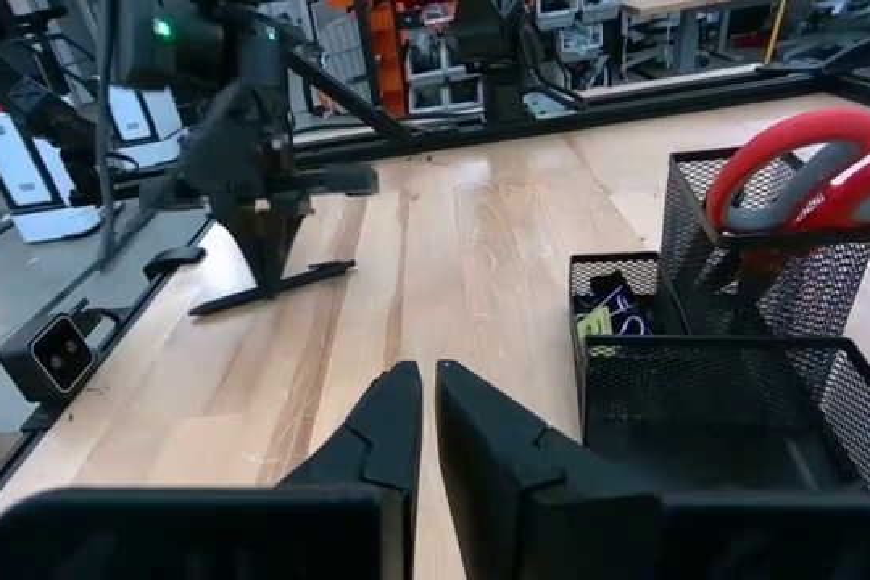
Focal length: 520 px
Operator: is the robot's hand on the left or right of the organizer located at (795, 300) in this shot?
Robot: left
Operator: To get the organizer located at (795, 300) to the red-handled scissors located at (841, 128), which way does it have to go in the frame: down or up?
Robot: up
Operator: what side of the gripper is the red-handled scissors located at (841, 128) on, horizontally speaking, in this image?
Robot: right
